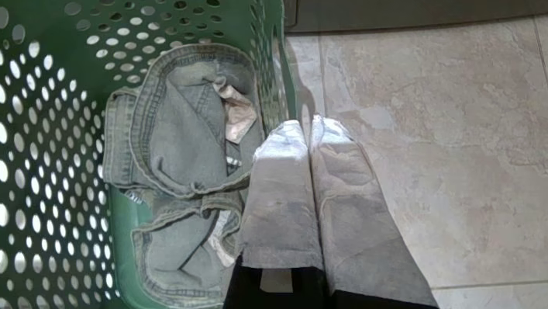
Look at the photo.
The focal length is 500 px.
Prompt: Tell me how far into the scene point (432, 198) sits, measured from the camera. Answer in centimeters.
Response: 70.2

Prompt: What's the camera depth reading for point (186, 32), in centimeters?
Response: 65.2

Prompt: How far does the camera sit from the jeans at (186, 138), in centimeters?
Response: 67.8

Prompt: In this image, which is closer: point (58, 54) or point (186, 210)?
Response: point (58, 54)

Prompt: Quick one: depth of point (98, 282), in centimeters?
Response: 60.3

Prompt: From where the camera sits, does point (496, 161) lie nearer than point (68, 24)? Answer yes or no.
Response: no

Prompt: Length of the straight line joining point (186, 32) and point (186, 210), in centimeters?
Response: 23.5

